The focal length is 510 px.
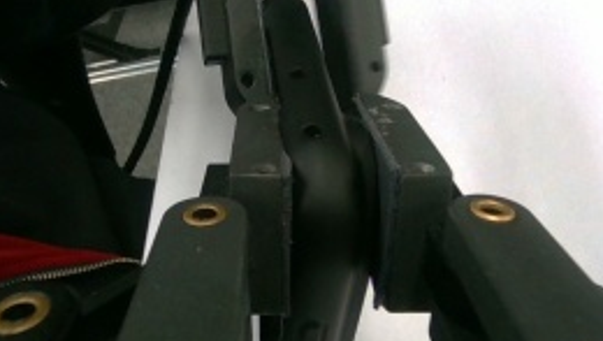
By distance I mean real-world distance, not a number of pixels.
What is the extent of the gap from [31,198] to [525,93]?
29.7 cm

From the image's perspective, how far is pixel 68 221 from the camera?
30.1cm

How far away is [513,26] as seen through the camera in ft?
1.066

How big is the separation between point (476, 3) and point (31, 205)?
0.314 meters

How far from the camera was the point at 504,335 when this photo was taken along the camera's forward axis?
56 mm

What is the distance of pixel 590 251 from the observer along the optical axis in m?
0.238

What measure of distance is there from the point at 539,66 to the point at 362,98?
0.234 m

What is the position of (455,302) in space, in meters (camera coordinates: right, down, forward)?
(0.021, 0.018, 0.071)

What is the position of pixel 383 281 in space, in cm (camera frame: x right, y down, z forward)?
(1.3, 1.8, 8.4)

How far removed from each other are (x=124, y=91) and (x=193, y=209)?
1235 mm

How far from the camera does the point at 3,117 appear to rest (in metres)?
0.310

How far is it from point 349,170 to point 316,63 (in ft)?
0.115

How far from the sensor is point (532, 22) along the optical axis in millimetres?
323

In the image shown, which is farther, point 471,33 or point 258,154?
point 471,33

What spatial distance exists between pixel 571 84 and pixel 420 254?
25.9cm

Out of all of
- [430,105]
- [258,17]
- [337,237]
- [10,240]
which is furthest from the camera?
[430,105]

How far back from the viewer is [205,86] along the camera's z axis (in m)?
0.350

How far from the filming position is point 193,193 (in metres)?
0.302

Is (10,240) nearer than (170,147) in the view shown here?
Yes

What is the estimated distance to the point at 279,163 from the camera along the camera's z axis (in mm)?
79

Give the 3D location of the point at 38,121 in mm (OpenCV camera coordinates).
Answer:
(-176, -33, 328)

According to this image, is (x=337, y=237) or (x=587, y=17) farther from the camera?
(x=587, y=17)

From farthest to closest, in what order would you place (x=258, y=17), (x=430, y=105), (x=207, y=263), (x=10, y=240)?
(x=430, y=105), (x=10, y=240), (x=258, y=17), (x=207, y=263)
